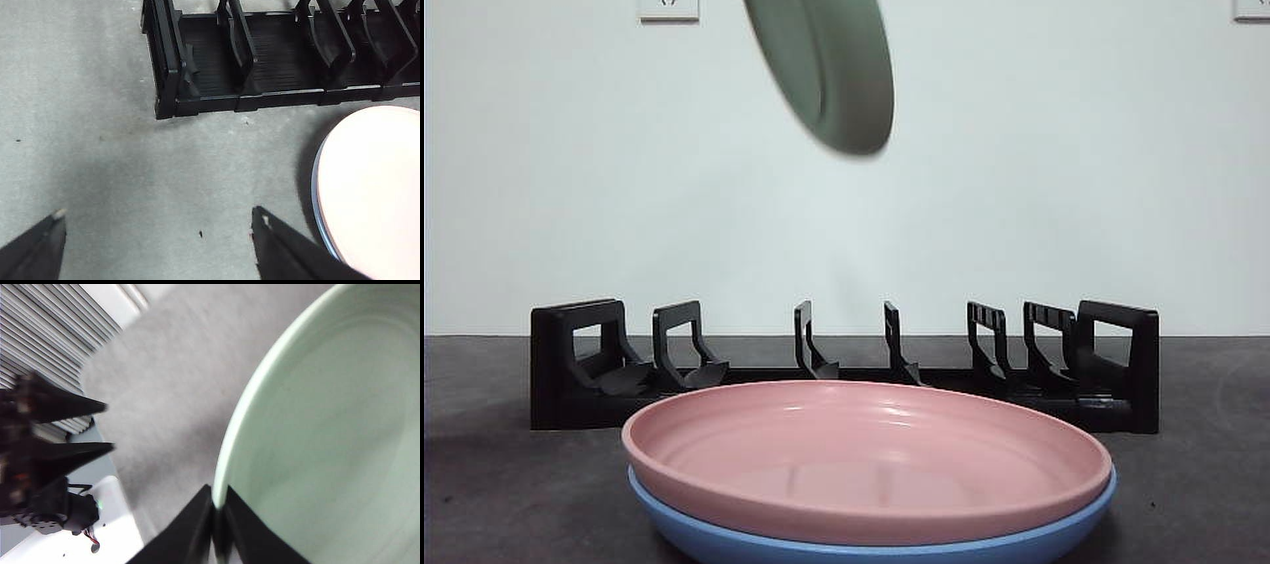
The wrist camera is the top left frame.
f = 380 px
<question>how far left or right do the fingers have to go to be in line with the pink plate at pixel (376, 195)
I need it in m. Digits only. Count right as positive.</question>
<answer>0.199</answer>
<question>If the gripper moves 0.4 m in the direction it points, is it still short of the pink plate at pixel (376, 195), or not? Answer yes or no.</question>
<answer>no</answer>
